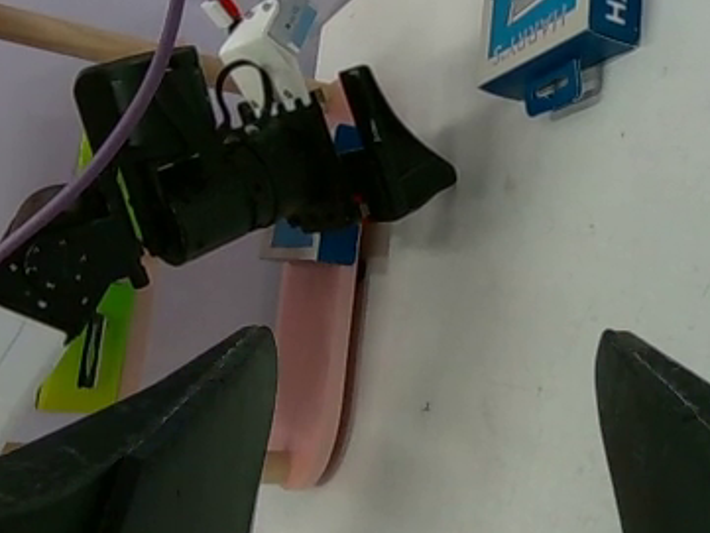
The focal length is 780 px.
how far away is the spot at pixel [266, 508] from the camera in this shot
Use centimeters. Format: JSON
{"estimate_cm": 87.5}
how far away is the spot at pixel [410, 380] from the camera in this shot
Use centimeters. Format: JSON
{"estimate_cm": 58.5}
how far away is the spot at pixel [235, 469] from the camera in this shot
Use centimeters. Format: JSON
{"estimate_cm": 12.5}
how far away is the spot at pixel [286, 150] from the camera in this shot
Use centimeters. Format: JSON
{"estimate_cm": 49.2}
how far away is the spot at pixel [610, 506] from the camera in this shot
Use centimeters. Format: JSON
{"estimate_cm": 36.1}
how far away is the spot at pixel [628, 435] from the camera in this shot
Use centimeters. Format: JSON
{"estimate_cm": 11.7}
